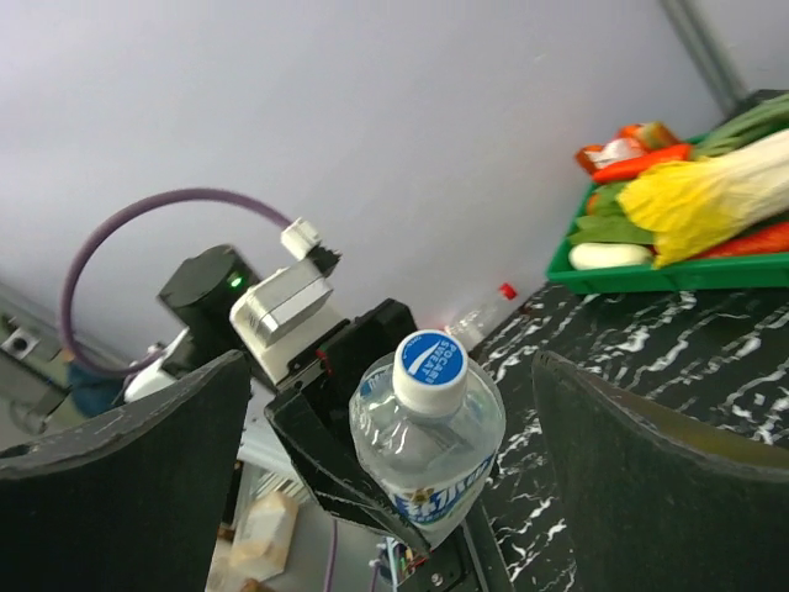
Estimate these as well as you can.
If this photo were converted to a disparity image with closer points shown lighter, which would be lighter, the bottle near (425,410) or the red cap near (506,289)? The bottle.
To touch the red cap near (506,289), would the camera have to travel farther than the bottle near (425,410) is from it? Yes.
